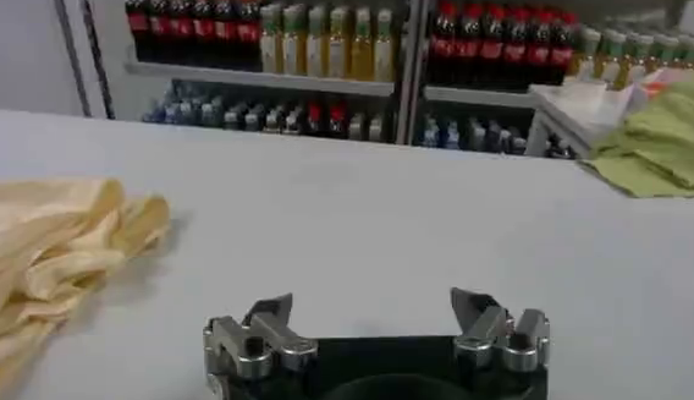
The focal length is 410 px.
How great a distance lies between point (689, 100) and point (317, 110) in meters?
1.016

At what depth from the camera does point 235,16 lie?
1.292m

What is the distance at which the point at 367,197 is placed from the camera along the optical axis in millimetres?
455

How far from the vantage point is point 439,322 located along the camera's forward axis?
0.290 metres

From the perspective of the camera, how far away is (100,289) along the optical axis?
0.305 metres

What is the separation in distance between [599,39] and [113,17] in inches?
79.28

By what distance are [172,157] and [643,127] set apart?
689 mm

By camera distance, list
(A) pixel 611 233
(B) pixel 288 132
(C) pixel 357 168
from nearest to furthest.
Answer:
1. (A) pixel 611 233
2. (C) pixel 357 168
3. (B) pixel 288 132

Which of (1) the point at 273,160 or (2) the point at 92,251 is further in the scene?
(1) the point at 273,160

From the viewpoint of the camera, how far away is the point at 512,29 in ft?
3.952

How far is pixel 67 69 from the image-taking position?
206.7 centimetres

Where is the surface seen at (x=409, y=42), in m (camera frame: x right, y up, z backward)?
(0.177, 0.439, -1.141)

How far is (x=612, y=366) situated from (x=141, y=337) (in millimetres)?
316

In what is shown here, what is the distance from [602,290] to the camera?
331 millimetres

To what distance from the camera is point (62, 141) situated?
0.554 m

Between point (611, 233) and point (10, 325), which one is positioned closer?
point (10, 325)

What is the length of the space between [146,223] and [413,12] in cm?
98.3

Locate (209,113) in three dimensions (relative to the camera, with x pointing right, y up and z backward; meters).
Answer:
(-0.469, 0.295, -1.416)

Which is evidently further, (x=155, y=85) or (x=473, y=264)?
(x=155, y=85)

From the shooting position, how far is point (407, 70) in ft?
3.872

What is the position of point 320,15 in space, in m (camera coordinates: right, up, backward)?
(-0.080, 0.568, -1.275)

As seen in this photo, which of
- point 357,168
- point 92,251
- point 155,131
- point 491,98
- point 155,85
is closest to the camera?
point 92,251

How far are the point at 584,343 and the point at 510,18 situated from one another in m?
1.174
